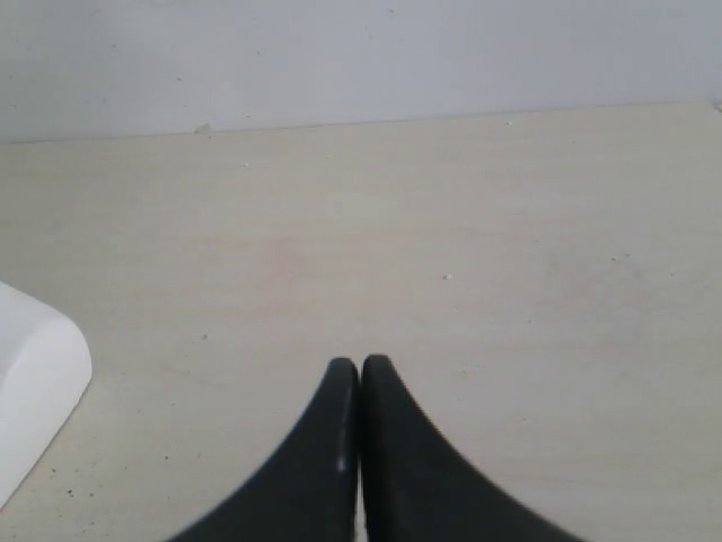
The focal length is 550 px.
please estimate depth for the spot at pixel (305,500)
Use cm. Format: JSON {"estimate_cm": 6.7}
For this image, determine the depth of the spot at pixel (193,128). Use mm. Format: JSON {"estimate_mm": 686}
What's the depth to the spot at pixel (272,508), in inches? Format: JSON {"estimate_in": 2.6}
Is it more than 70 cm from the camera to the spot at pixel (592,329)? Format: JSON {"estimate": false}
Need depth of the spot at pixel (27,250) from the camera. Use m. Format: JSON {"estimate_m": 0.500}
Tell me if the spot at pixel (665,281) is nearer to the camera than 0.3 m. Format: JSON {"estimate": false}
